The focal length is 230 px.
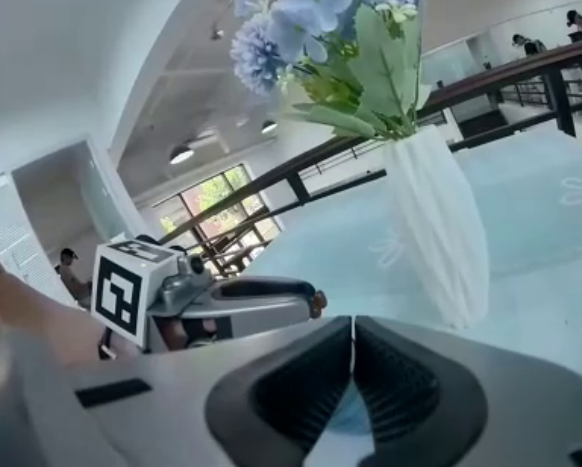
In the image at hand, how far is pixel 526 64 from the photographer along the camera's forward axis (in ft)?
1.32

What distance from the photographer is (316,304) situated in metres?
0.21

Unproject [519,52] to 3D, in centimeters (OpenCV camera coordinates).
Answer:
(517.2, -424.8, 260.2)

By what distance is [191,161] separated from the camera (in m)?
5.50

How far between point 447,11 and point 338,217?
600.5cm

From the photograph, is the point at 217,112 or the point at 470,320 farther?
the point at 217,112

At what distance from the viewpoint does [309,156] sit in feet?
3.77

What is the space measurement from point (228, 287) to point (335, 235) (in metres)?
0.43

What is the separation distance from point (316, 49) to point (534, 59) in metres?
1.02

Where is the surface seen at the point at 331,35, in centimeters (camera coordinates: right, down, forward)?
(1.7, -11.5, 10.4)

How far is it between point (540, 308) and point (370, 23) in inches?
12.27

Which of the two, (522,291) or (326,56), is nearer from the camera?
(326,56)

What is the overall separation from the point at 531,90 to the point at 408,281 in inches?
203.94

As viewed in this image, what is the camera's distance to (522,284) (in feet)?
0.62

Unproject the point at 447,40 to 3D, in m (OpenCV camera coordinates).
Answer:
(3.383, -4.452, 3.284)

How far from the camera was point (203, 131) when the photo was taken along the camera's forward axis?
521.1 cm

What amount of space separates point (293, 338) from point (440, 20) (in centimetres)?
636.6

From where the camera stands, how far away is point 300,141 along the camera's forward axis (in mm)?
5862

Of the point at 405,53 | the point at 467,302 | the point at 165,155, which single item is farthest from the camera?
the point at 165,155

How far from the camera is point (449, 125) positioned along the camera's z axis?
3615 mm

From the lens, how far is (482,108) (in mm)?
3357

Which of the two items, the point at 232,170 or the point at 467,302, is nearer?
the point at 467,302

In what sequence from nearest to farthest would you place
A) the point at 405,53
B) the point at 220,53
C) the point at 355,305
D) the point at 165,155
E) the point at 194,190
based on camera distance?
1. the point at 405,53
2. the point at 355,305
3. the point at 220,53
4. the point at 165,155
5. the point at 194,190
